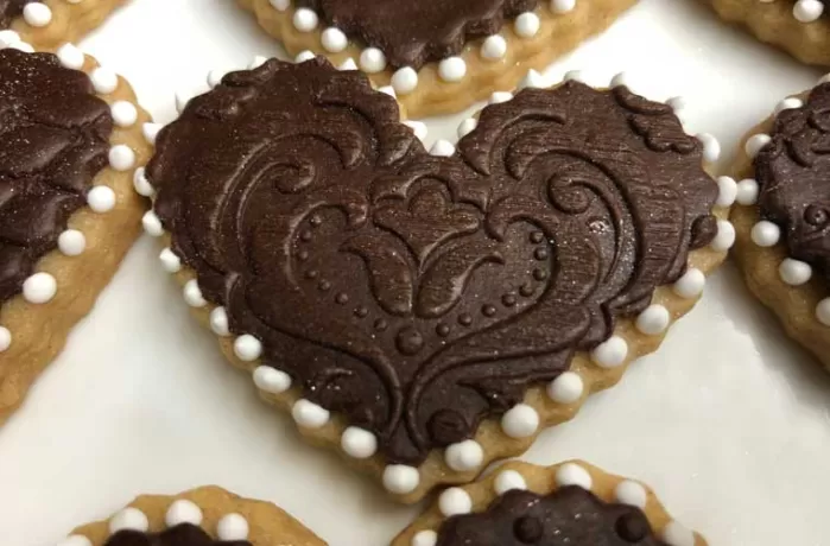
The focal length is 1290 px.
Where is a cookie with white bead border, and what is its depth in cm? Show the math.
Position in the image: (430, 256)
Edges: (150, 233), (715, 266)
Size in the image = √((715 − 150)² + (266 − 233)²) = 566 px
Real size ≈ 7.3 cm
Distance from the camera = focal length × real size / size in the image = 1290 × 7.3 / 566 = 16.6 cm
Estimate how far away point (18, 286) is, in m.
0.170
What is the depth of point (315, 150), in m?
0.173
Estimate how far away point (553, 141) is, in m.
0.172
